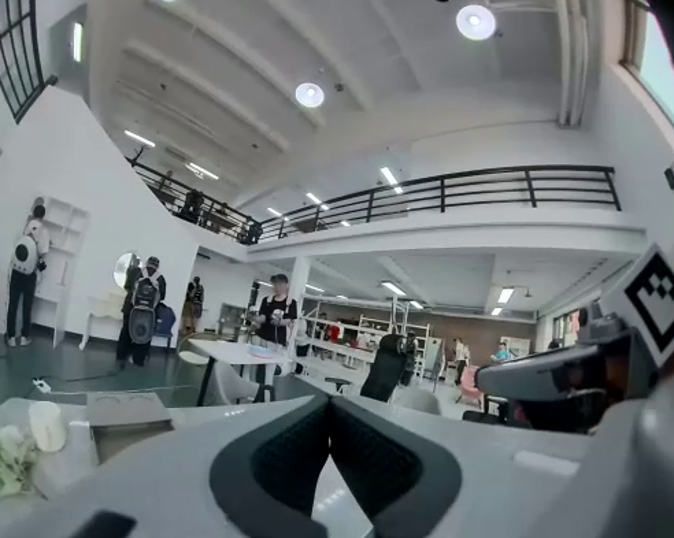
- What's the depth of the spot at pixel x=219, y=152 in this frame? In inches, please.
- About 249.7 in.
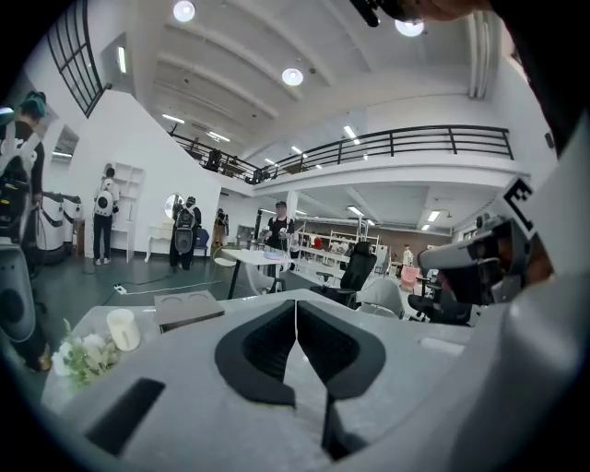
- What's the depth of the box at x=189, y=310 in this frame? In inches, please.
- About 15.4 in.
